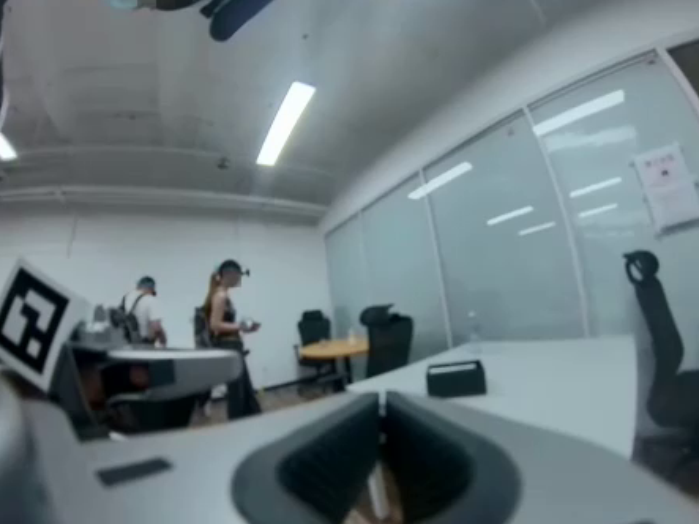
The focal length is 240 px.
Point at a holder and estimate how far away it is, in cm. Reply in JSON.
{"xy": [458, 381], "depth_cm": 73.7}
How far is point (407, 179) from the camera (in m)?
2.41
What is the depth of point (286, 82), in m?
2.02
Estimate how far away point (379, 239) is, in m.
2.80
